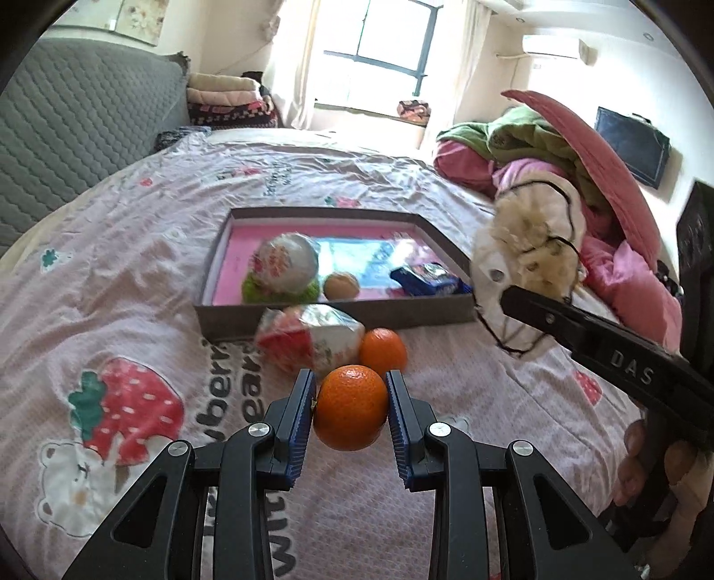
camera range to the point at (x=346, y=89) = 260.8 centimeters
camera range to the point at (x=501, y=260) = 14.3 centimeters
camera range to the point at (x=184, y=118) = 116.3 centimeters
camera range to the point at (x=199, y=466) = 6.1 centimeters
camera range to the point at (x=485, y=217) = 55.8 centimeters
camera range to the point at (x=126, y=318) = 20.3 centimeters
